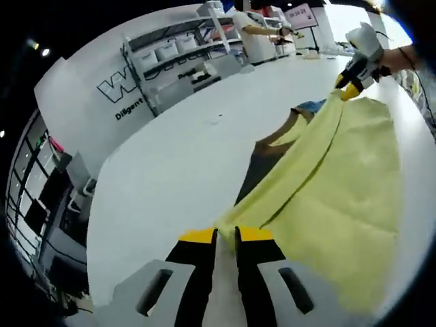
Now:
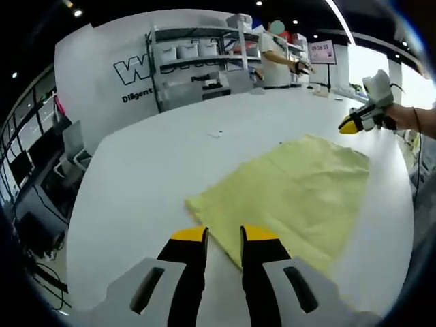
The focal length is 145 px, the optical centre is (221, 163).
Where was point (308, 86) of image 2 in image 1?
[296, 53]
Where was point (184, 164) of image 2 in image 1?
[189, 161]
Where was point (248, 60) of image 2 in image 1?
[229, 44]
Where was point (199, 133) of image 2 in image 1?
[198, 123]
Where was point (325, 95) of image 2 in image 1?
[316, 56]
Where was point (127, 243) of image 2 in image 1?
hidden
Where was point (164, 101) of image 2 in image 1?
[157, 106]
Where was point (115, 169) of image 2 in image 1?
[118, 188]
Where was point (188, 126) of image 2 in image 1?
[185, 120]
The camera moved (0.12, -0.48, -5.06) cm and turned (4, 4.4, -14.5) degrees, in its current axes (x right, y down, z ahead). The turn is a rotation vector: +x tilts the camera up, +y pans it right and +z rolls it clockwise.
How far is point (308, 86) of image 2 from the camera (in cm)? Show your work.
Same point in image 1: (296, 53)
Lens distortion: too large to triangulate
Depth ~ 151.2 cm
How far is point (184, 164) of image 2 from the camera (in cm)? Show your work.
Same point in image 1: (189, 161)
Lens distortion: small
Without the rotation = (189, 161) rotated by (-4, -4.4, 14.5) degrees = (178, 162)
Parallax in x = 178 - 184 = -6 px, too small to triangulate
Depth ~ 30.7 cm
